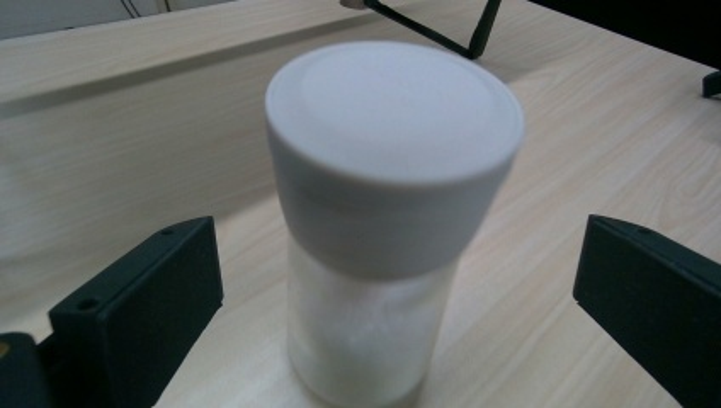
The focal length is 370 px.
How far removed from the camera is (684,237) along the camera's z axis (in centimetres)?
25.5

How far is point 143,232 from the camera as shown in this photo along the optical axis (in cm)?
22.7
